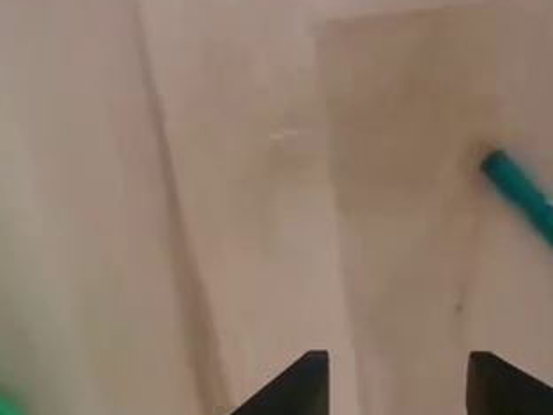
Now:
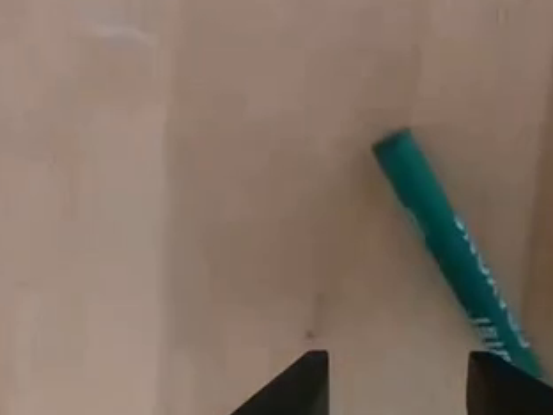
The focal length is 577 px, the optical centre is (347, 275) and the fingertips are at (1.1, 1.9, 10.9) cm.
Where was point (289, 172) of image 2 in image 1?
[423, 197]
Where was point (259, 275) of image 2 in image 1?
[414, 275]
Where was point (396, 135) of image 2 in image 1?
[494, 156]
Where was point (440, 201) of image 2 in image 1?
[536, 192]
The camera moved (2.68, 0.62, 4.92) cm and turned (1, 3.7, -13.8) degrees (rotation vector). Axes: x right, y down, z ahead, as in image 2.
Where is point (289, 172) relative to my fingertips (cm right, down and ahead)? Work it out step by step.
In image 1: (423, 197)
Lens distortion: small
Without the rotation = (423, 197) rotated by (-1, -3.7, 13.8) degrees = (401, 223)
Parallax in x = 401 − 289 = 112 px
Pixels from centre = 401 − 347 = 54 px
Depth = (focal length × move right − pixels from centre × move ahead) ÷ parallax = (577 × 2.68 − 54 × 4.92) ÷ 112 = (1546.36 − 265.68) ÷ 112 = 1280.68 ÷ 112 = 11.4 cm
Right of the camera = (x − centre x) × depth ÷ focal length = (289 − 347) × 11.4 ÷ 577 = -1.1 cm
Down from the camera = (y − centre y) × depth ÷ focal length = (172 − 275) × 11.4 ÷ 577 = -2.0 cm
Offset = (right, down, depth) − fingertips = (-1.1, -2.0, 11.4) − (1.1, 1.9, 10.9) = (-2.2, -3.9, 0.5) cm
Would closing now pinch that exact spot? no
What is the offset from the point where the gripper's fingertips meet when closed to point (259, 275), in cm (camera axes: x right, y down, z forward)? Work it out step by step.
In image 1: (414, 275)
Lens distortion: small
Without the rotation = (414, 275) rotated by (-1, -3.7, 13.8) degrees = (374, 296)
Parallax in x = 374 − 259 = 115 px
Pixels from centre = 374 − 347 = 27 px
Depth = (focal length × move right − pixels from centre × move ahead) ÷ parallax = (577 × 2.68 − 27 × 4.92) ÷ 115 = (1546.36 − 132.84) ÷ 115 = 1413.52 ÷ 115 = 12.3 cm
Right of the camera = (x − centre x) × depth ÷ focal length = (259 − 347) × 12.3 ÷ 577 = -1.9 cm
Down from the camera = (y − centre y) × depth ÷ focal length = (275 − 275) × 12.3 ÷ 577 = 0.0 cm
Offset = (right, down, depth) − fingertips = (-1.9, 0.0, 12.3) − (1.1, 1.9, 10.9) = (-3.0, -1.9, 1.4) cm
Would closing now pinch that exact spot? no
